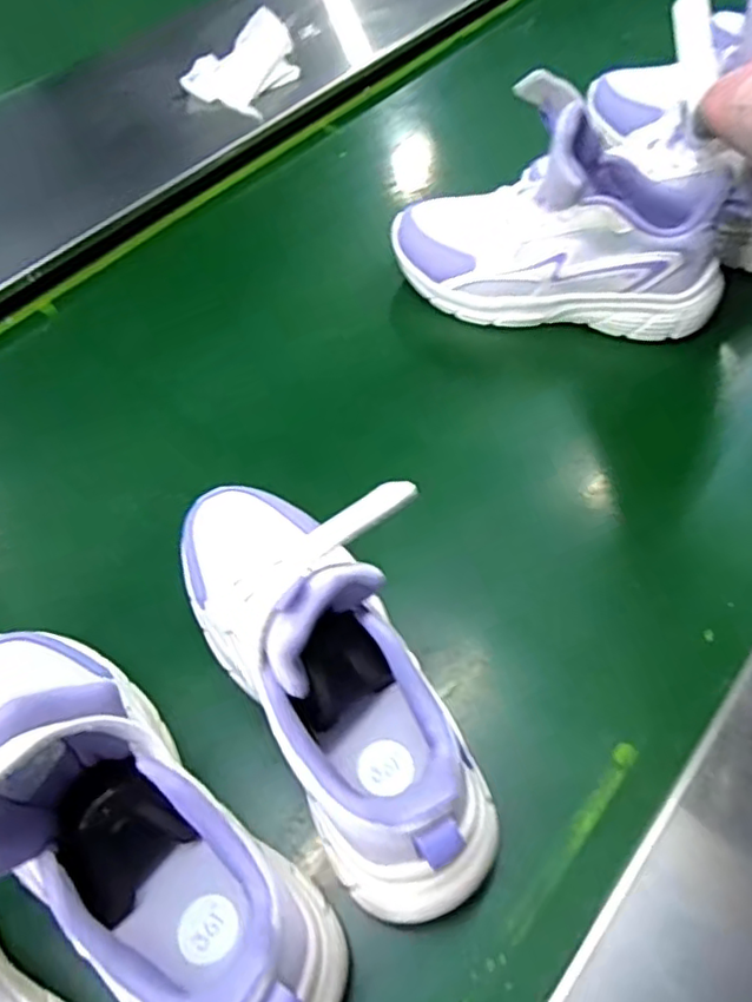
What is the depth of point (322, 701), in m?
0.302
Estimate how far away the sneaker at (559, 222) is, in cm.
51.0
